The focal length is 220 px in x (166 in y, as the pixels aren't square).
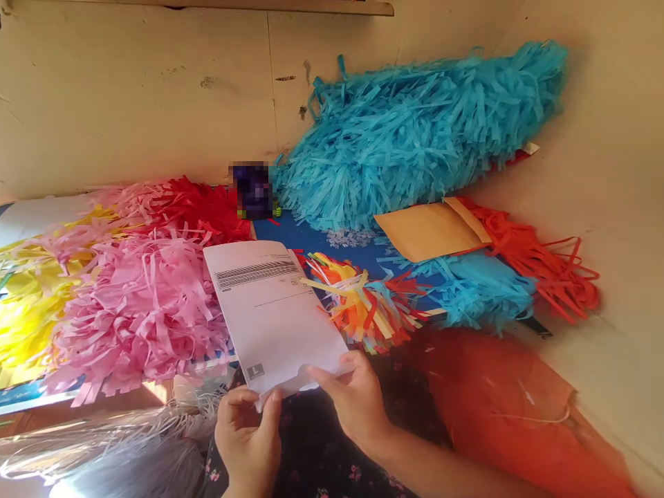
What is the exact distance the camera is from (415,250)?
487mm

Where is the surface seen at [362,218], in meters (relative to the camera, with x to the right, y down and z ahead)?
(0.072, -0.098, 0.549)

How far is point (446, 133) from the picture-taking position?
1.437 ft

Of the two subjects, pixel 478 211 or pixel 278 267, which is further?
pixel 478 211

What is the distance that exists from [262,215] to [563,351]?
82.5 centimetres

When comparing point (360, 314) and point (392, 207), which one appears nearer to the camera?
point (360, 314)

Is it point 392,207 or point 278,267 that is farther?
point 392,207

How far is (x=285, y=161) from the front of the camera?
0.588 metres

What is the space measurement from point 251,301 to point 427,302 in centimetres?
31.7

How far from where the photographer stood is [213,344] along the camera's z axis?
31.4cm

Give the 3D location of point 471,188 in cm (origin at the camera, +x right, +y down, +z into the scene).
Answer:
(34.5, -20.3, 60.6)

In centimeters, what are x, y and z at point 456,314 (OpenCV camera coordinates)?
(21.1, 15.1, 41.3)

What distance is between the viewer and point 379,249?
1.651ft

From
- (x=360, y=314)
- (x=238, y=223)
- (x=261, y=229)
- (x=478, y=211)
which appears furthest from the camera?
(x=478, y=211)

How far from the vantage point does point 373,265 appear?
476mm

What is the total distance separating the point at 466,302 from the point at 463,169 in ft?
1.213

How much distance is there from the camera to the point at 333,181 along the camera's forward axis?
48.8 centimetres

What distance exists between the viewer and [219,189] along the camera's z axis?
1.911 feet

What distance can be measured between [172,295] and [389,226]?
1.510 feet

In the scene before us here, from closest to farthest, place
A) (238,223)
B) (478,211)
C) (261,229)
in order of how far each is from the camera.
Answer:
(238,223), (261,229), (478,211)

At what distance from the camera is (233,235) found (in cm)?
42.7

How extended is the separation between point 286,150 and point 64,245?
558mm

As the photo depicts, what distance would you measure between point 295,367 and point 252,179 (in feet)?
1.569
